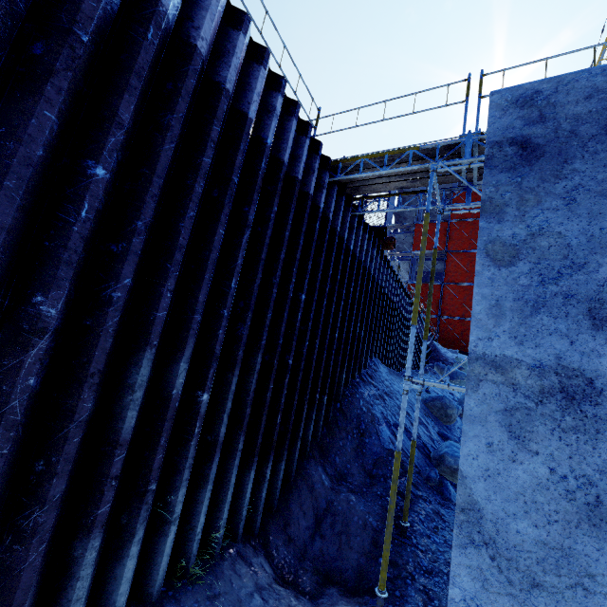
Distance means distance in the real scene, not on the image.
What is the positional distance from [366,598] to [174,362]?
181 inches

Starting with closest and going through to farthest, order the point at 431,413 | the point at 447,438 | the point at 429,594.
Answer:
the point at 429,594
the point at 447,438
the point at 431,413

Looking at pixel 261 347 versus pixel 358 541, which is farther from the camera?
pixel 358 541

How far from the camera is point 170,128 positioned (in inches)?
132

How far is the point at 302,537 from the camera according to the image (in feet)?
18.2

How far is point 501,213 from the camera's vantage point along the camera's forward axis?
1.27 metres

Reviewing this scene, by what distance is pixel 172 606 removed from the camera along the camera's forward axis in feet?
11.8

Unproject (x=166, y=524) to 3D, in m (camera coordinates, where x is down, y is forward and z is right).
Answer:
(2.70, 3.72, -1.68)

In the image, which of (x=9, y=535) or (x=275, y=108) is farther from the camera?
(x=275, y=108)

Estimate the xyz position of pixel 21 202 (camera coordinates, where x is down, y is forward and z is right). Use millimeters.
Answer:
(-780, 2344, -2179)

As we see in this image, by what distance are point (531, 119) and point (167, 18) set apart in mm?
3874

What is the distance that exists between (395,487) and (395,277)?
30.8ft

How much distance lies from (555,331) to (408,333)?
15810mm

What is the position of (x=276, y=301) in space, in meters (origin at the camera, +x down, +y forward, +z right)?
(-0.04, 5.59, -0.50)

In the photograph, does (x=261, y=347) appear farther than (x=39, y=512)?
Yes

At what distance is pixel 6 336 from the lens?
94.0 inches

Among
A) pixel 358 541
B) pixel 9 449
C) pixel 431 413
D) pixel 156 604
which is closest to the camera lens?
pixel 9 449

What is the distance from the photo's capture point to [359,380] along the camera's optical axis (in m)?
9.30

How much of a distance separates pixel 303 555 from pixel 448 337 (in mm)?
32373

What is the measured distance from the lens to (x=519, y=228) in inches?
48.1

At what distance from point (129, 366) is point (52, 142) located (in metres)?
2.14

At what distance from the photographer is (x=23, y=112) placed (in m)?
2.33

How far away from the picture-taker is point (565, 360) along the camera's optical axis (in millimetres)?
1044
